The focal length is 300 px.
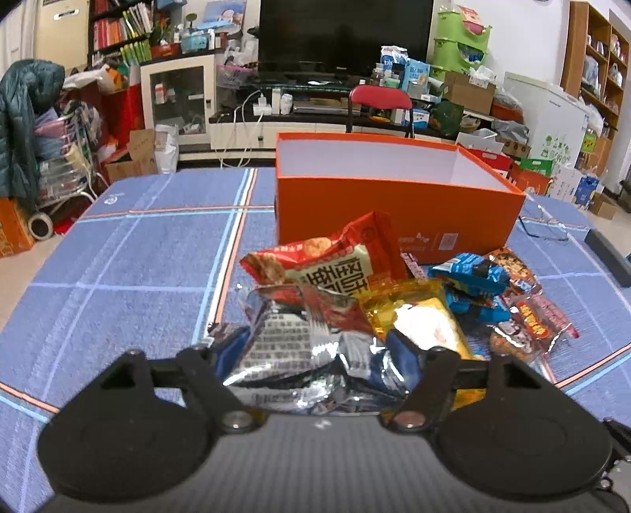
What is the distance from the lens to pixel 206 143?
1.49 meters

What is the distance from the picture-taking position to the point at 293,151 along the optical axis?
0.39 metres

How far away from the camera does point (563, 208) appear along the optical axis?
57.1 centimetres

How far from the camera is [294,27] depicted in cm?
130.6

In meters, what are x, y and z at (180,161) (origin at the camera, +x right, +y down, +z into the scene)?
(-0.846, -0.582, 1.489)

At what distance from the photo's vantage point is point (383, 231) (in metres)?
0.20

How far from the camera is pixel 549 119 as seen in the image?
1.33 metres

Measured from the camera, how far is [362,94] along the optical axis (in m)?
1.19

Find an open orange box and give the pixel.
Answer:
(394, 209)

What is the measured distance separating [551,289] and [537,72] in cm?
248.2

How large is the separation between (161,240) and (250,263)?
20.7 centimetres

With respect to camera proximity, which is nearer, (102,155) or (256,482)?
(256,482)

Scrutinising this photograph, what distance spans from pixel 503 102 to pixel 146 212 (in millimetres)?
1957

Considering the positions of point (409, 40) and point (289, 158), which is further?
point (409, 40)

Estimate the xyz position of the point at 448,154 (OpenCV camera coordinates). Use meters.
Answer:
(0.195, -0.172, 0.418)

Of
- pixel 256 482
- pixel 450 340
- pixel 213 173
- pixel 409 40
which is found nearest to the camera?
pixel 256 482

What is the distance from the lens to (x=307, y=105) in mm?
1436

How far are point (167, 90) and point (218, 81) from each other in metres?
0.35

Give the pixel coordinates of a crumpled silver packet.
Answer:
(284,343)
